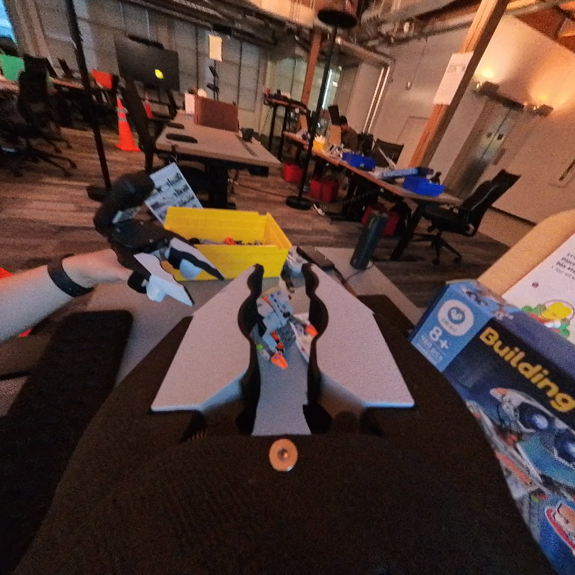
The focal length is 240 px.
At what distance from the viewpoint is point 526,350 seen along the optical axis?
0.792 feet

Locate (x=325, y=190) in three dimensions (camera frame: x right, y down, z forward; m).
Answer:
(0.597, -1.527, 3.802)

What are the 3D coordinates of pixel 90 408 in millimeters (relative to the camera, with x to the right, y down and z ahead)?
(-245, 150, 301)

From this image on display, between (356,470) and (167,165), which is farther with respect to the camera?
(167,165)

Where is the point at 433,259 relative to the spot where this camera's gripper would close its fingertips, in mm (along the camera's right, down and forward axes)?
(1712, -312, 2678)

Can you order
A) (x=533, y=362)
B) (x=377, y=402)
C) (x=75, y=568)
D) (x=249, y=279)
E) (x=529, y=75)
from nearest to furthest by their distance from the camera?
(x=75, y=568) → (x=377, y=402) → (x=249, y=279) → (x=533, y=362) → (x=529, y=75)

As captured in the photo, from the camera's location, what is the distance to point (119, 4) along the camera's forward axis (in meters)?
4.964

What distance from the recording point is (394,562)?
3.8cm

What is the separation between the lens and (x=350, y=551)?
0.039 meters

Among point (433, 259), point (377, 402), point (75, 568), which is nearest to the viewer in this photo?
point (75, 568)

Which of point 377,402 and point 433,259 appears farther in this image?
point 433,259

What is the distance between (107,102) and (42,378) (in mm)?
6702

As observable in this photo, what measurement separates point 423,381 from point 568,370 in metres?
0.265

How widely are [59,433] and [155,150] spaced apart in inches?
78.90

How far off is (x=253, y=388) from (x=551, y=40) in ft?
26.164

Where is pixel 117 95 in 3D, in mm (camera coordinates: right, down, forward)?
(-3368, -3807, 4781)

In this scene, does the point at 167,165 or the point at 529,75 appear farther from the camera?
the point at 529,75

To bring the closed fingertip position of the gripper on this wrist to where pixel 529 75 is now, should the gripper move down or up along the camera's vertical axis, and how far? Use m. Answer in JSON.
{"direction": "up", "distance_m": 4.112}

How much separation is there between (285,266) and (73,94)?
650.7 centimetres

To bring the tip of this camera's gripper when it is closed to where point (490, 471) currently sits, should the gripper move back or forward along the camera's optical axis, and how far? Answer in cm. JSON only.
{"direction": "back", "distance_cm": 10.2}

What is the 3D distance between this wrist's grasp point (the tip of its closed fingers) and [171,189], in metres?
1.602

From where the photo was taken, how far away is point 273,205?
10.834 ft

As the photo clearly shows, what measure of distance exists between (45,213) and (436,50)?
6998mm

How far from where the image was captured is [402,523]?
0.135 feet

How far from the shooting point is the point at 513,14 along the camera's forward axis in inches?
148.80

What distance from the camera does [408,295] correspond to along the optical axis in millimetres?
2078

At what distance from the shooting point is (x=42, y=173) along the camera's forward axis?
267.9cm
